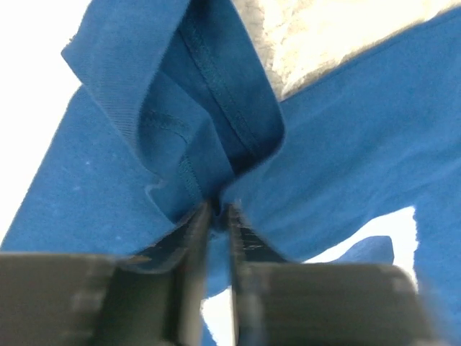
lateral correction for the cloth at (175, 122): left
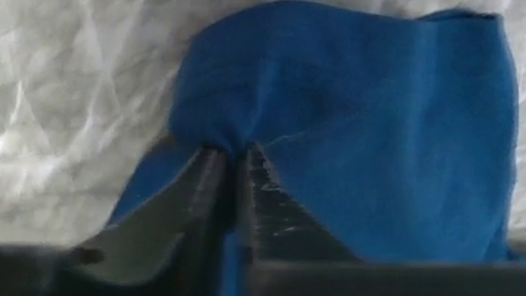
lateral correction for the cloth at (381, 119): right
